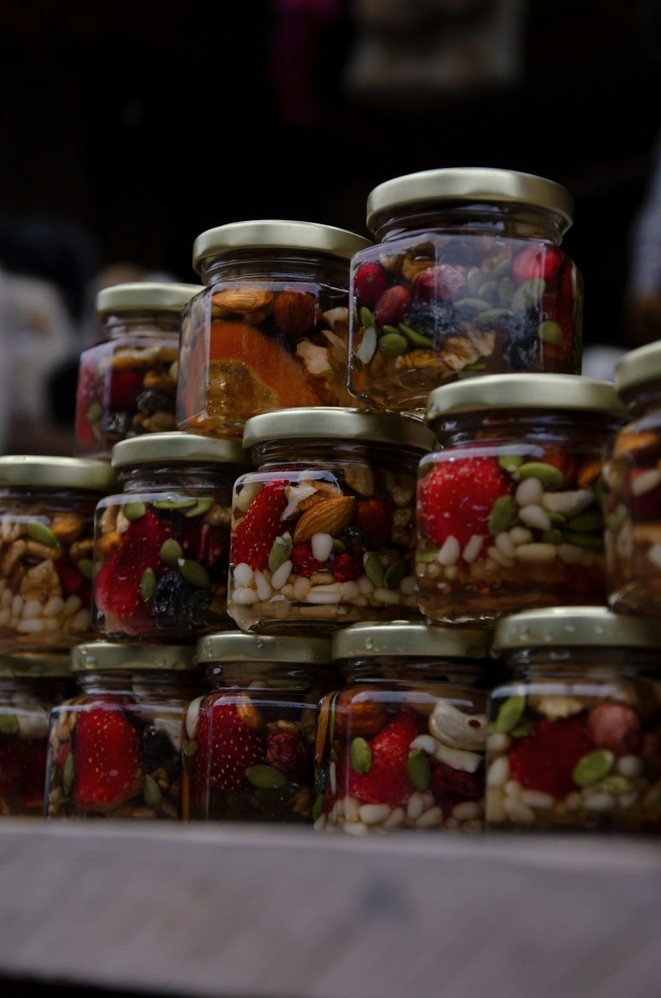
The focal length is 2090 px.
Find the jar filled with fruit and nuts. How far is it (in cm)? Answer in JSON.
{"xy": [461, 285], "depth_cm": 60.1}
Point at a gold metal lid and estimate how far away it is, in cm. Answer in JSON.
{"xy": [471, 191], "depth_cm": 60.8}
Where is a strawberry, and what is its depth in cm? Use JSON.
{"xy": [130, 568], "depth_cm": 65.9}
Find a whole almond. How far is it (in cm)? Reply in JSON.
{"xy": [326, 518], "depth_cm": 60.9}
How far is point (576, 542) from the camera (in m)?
0.554
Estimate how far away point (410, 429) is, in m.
0.642
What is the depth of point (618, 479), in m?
0.526
